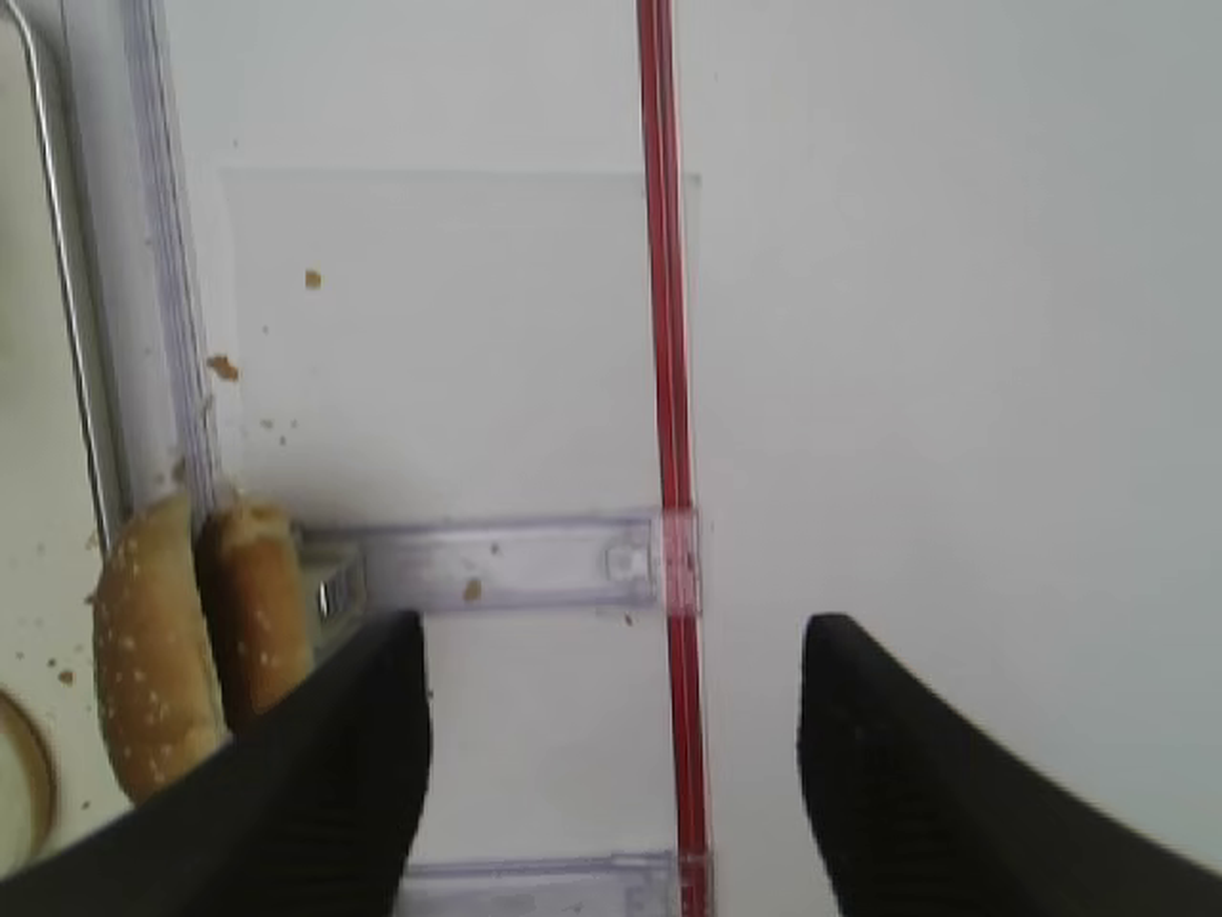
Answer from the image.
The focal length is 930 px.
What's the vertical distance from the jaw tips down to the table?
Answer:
Roughly 7.9 in
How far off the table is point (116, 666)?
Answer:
Roughly 3.7 in
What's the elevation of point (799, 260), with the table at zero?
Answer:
Roughly 0.0 in
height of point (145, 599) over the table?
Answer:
Roughly 3.7 in
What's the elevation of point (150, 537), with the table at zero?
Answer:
Roughly 3.3 in
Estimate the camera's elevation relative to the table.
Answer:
Roughly 12.3 in
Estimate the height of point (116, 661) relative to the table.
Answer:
Roughly 3.7 in
